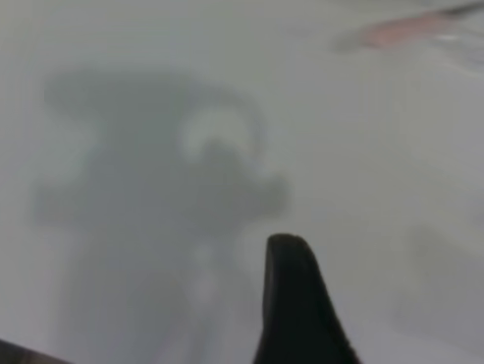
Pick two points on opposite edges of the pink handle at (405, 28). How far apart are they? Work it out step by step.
Real size ≈ 5.4 cm
Edges: (363, 41), (446, 17)
Size in the image = √((446 - 363)² + (41 - 17)²) = 86 px
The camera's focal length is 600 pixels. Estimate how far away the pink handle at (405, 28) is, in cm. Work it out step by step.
Depth = focal length × real size / size in the image = 600 × 5.4 / 86 = 37.7 cm
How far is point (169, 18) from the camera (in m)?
0.389
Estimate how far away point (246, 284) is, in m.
0.390
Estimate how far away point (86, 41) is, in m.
0.388
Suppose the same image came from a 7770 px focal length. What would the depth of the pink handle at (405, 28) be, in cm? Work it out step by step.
Depth = focal length × real size / size in the image = 7770 × 5.4 / 86 = 487.9 cm
